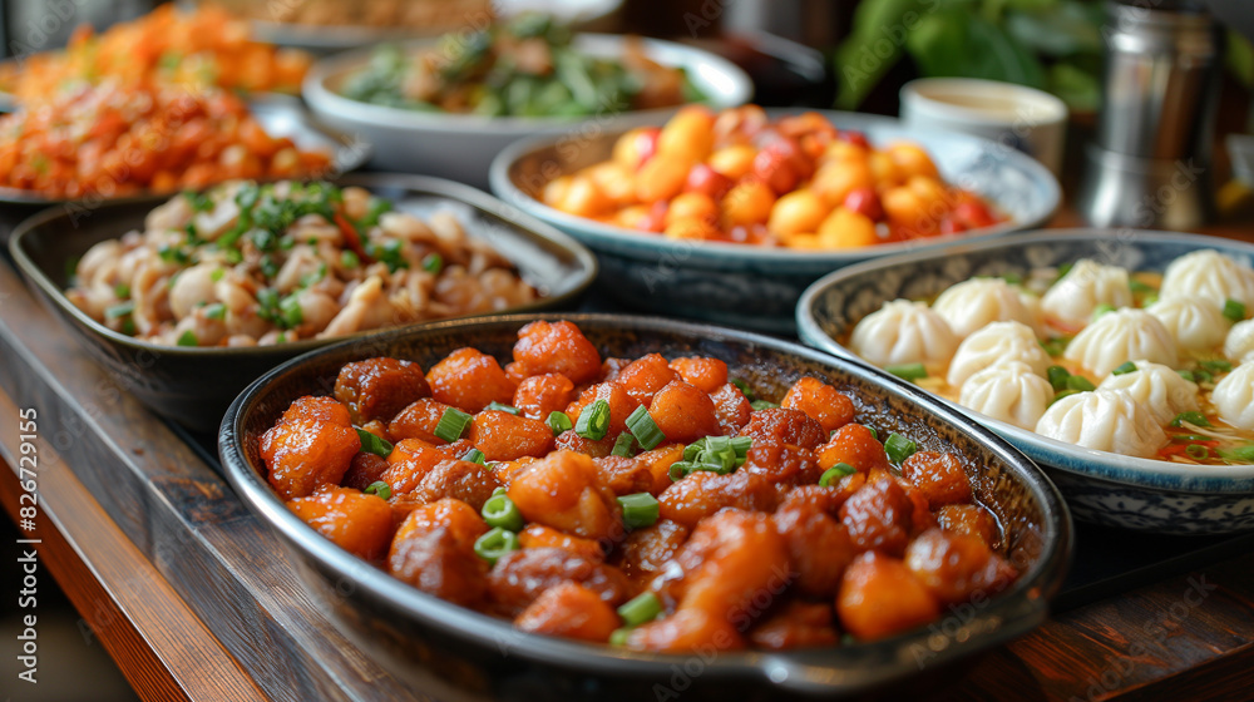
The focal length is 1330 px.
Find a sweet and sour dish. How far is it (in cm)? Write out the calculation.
Position in the image: (635, 497)
Edge pixels: (258, 446), (1011, 565)
Span in the image = √((1011 − 258)² + (565 − 446)²) = 762 px
Physical span ≈ 23.6 cm
Depth = focal length × physical span / span in the image = 1330 × 23.6 / 762 = 41.2 cm
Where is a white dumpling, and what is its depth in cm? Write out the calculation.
Position in the image: (1104, 424)
Edge pixels: (1041, 416), (1166, 435)
Span in the image = √((1166 − 1041)² + (435 − 416)²) = 126 px
Physical span ≈ 4.5 cm
Depth = focal length × physical span / span in the image = 1330 × 4.5 / 126 = 47.5 cm
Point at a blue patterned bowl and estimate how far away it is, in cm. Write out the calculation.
Position in the image: (741, 265)
Edge pixels: (505, 199), (1057, 204)
Span in the image = √((1057 − 505)² + (204 − 199)²) = 552 px
Physical span ≈ 25.9 cm
Depth = focal length × physical span / span in the image = 1330 × 25.9 / 552 = 62.4 cm
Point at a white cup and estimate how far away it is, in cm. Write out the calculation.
Position in the image: (990, 114)
Edge pixels: (902, 92), (1065, 132)
Span in the image = √((1065 − 902)² + (132 − 92)²) = 168 px
Physical span ≈ 9.9 cm
Depth = focal length × physical span / span in the image = 1330 × 9.9 / 168 = 78.4 cm
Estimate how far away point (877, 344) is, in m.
0.55
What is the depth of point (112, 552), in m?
0.52
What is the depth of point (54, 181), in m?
0.71
